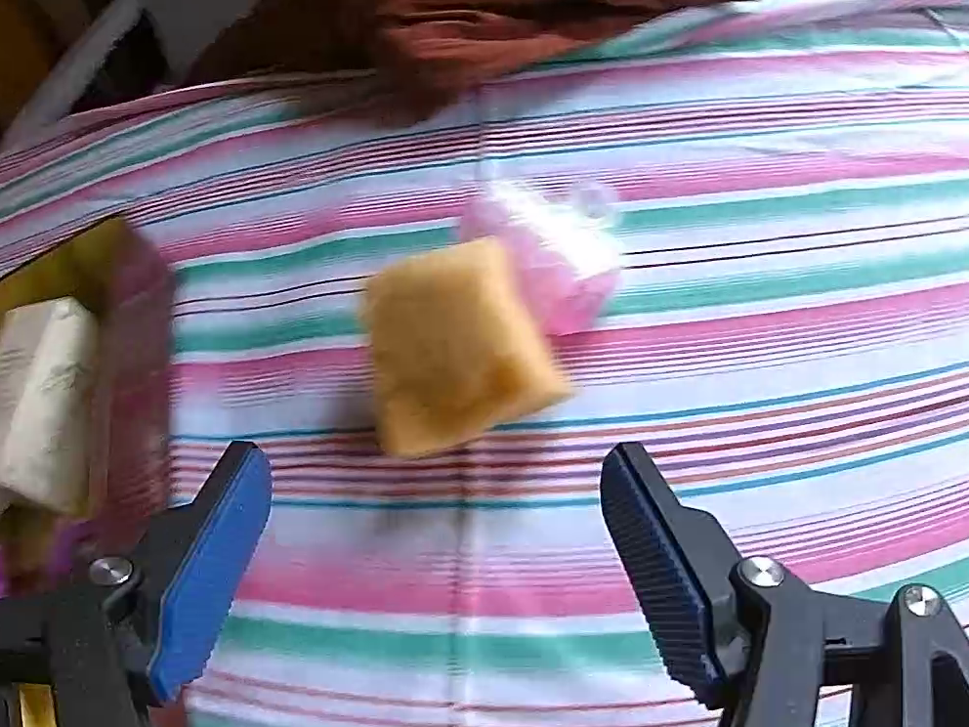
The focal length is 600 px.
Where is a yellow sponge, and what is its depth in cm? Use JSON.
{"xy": [460, 357], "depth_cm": 19.2}
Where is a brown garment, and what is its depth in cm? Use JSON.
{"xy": [444, 21], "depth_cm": 32.9}
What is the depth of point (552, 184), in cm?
28.6
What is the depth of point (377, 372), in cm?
20.4
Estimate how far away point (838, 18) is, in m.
0.311
